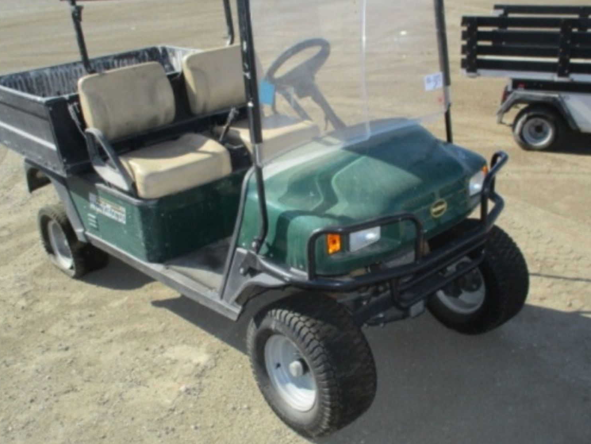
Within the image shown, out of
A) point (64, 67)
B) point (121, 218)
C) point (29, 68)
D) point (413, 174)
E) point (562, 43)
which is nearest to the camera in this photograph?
point (413, 174)

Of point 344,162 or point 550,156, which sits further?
point 550,156

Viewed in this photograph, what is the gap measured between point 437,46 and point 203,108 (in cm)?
182

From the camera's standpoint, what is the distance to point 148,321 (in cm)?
412

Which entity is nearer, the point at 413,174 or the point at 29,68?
the point at 413,174

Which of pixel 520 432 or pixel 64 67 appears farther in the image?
pixel 64 67

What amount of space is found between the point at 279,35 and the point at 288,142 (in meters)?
0.48

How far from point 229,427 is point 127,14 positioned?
834 inches

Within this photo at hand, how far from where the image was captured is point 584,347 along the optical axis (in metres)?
3.61

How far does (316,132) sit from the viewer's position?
123 inches

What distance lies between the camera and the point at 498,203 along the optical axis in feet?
10.9

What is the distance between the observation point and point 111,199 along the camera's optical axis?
12.6ft

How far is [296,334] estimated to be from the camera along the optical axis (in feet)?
9.30

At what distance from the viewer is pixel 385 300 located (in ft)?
10.2

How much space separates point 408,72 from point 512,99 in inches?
144

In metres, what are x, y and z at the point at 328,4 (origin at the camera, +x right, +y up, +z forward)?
(0.15, 0.99, 2.94)

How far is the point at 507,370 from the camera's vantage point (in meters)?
3.46

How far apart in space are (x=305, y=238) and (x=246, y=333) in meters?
1.08

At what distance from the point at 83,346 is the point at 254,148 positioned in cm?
187

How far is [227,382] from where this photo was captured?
3.51 m

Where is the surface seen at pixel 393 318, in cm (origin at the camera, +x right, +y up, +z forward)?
(47, -47, 313)

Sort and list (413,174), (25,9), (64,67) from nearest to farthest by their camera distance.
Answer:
(413,174) → (64,67) → (25,9)

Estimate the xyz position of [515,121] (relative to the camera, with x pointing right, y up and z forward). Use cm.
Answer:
(222, 101, 655)
